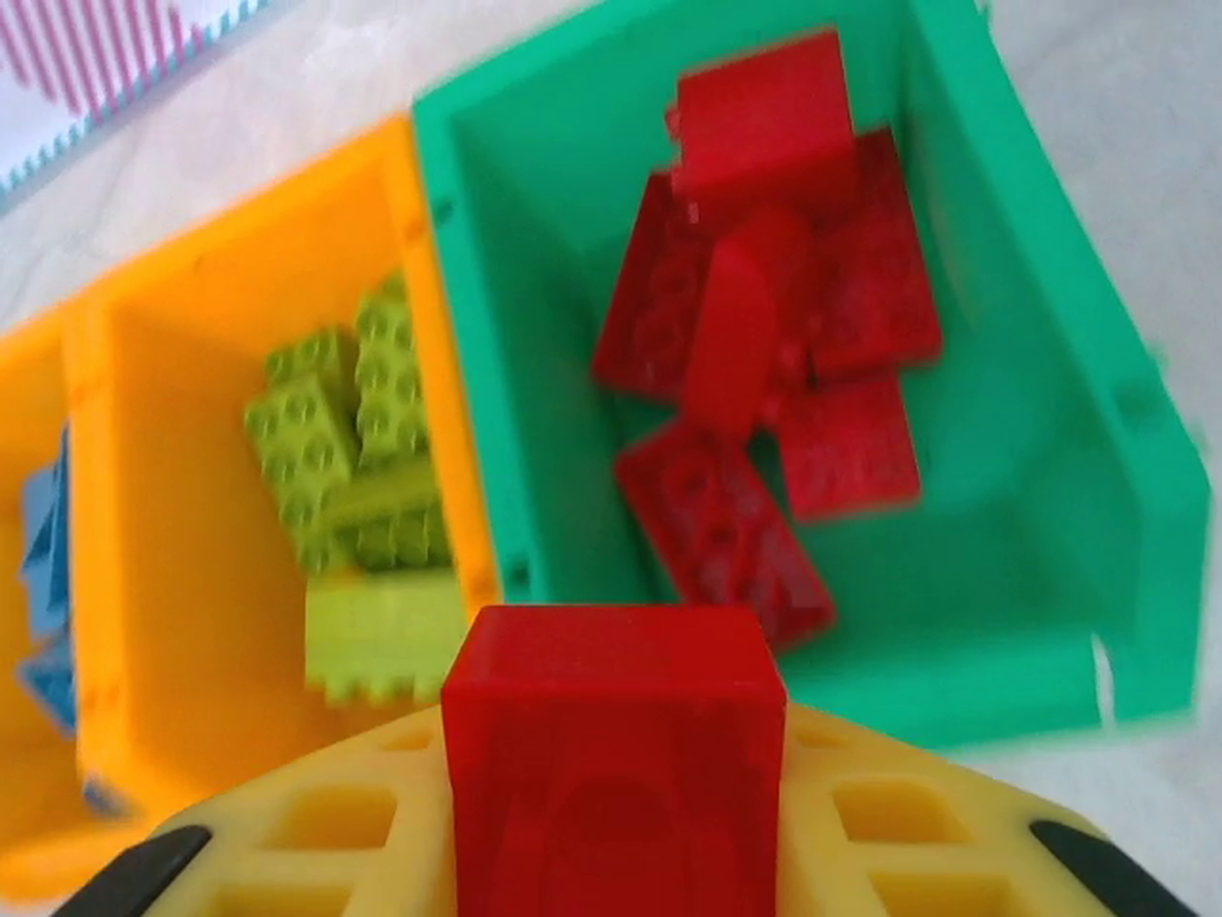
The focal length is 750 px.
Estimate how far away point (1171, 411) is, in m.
0.117
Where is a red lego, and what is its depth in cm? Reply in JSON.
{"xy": [617, 734], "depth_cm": 6.5}
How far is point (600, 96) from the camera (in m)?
0.186
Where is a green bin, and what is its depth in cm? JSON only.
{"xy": [1041, 572], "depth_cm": 18.4}
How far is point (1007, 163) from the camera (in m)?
0.132
